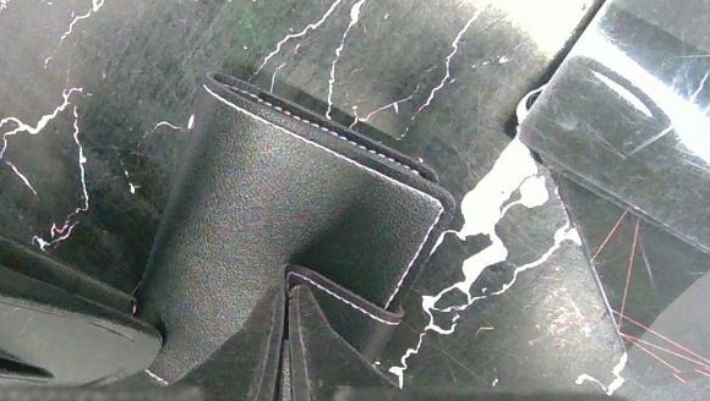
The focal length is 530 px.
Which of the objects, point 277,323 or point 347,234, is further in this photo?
point 347,234

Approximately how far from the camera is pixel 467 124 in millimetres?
149

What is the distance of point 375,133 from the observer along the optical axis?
6.09 inches

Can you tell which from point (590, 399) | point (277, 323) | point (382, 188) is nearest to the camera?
point (590, 399)

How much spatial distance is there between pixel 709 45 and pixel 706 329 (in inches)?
2.87

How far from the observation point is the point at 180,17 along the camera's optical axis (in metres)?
0.158

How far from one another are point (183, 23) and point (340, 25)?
4.9 centimetres

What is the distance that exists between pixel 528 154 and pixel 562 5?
3.7 centimetres

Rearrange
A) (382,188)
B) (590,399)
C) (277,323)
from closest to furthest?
(590,399), (277,323), (382,188)

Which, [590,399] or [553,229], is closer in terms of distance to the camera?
[590,399]

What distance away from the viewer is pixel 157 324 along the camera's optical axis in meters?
0.167

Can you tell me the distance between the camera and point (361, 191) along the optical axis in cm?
14.2

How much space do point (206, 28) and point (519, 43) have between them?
88 mm

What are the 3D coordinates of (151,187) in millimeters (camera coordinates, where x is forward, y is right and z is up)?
(174, -69, 4)

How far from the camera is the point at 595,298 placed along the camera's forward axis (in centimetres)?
15.4

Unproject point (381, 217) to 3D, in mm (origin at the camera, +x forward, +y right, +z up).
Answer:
(144, 7, -5)

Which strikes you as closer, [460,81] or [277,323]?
[277,323]

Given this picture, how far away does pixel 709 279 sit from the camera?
0.474 feet

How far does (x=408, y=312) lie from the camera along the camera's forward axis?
0.166 metres

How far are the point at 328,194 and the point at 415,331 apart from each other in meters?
0.055

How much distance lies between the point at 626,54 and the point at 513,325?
0.256ft

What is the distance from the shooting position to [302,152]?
141mm

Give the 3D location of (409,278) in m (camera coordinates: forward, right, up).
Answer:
(0.150, 0.015, -0.022)
